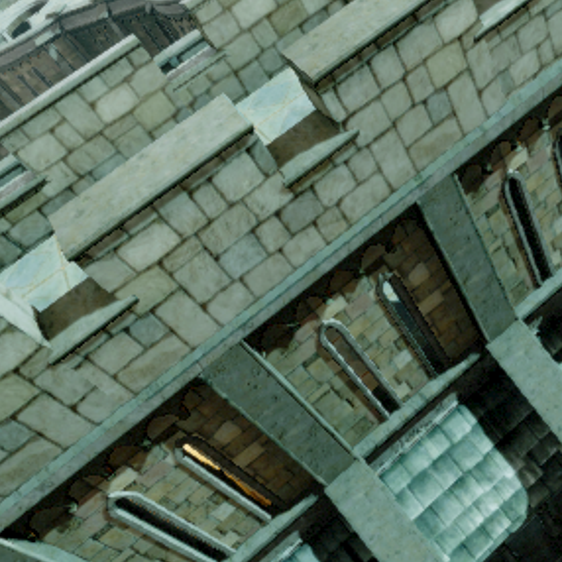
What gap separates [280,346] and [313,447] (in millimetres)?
1786

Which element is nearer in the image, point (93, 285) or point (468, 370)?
point (93, 285)

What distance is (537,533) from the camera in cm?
1221

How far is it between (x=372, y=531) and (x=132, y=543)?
3.30 metres

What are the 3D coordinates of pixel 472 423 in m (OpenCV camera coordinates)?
(3.15, 2.27, 10.24)

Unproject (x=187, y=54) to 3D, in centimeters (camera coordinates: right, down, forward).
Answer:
(-356, -892, 2436)

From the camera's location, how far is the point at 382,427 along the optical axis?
9.84 metres

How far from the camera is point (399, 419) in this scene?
9777mm

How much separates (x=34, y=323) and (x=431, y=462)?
6472 millimetres

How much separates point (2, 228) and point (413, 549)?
7.43 metres

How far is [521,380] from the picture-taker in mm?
9589

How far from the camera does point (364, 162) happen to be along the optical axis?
6.81 meters

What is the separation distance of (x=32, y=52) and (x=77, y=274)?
106ft

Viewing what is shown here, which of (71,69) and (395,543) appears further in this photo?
(71,69)

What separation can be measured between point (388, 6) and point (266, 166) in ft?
6.77

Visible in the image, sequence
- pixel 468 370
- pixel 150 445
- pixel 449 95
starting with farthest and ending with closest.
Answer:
pixel 468 370 → pixel 150 445 → pixel 449 95

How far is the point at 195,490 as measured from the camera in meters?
8.91

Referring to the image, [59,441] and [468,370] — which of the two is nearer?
[59,441]

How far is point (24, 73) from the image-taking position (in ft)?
122

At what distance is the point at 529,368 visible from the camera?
9583 mm

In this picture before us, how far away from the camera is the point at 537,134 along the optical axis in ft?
26.1

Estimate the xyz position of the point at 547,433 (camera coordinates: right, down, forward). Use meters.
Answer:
(4.41, 2.48, 10.22)

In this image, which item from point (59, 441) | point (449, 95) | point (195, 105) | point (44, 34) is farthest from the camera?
point (44, 34)
